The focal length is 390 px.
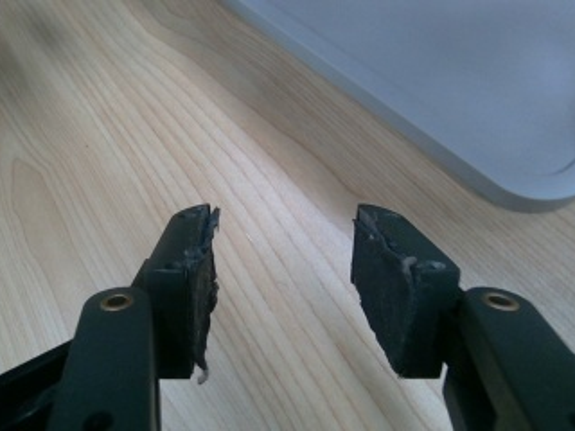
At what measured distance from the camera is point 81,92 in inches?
8.75

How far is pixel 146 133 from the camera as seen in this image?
20.1cm

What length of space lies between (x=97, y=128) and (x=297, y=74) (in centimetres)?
11.3

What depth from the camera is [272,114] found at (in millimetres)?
191

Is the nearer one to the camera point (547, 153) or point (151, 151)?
point (547, 153)

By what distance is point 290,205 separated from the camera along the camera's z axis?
0.17 meters

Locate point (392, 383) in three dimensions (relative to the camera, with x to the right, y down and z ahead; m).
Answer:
(0.036, 0.059, 0.140)

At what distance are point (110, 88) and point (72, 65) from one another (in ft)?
0.13

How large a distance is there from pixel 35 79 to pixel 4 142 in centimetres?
4.7

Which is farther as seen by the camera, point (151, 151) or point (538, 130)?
point (151, 151)

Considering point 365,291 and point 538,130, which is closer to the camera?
point 365,291

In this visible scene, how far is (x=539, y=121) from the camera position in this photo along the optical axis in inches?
6.15

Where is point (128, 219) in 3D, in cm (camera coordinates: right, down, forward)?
(-7.7, 0.2, 18.4)

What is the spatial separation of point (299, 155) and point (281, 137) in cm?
1.4

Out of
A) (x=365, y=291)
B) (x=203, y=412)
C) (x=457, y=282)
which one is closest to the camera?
(x=457, y=282)

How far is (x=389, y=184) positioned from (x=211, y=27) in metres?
0.14

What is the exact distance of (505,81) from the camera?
0.17m

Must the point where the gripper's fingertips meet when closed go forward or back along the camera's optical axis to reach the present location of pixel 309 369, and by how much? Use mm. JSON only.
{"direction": "forward", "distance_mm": 34}

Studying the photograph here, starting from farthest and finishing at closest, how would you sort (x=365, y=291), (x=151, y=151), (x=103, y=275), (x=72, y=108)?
(x=72, y=108)
(x=151, y=151)
(x=103, y=275)
(x=365, y=291)

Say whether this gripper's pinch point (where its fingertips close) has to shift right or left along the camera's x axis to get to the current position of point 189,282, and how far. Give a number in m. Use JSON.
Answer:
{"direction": "left", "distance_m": 0.017}

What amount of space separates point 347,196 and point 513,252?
6.3cm

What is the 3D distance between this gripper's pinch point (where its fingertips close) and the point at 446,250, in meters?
0.07

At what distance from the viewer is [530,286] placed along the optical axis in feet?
0.47

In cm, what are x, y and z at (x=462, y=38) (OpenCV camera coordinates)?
(7.6, -7.7, 17.7)

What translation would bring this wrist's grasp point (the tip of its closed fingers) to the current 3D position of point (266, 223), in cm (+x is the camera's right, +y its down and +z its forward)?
(-0.8, -0.3, 5.7)

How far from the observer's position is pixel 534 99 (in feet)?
0.53

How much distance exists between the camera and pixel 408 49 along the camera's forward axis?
18.0cm
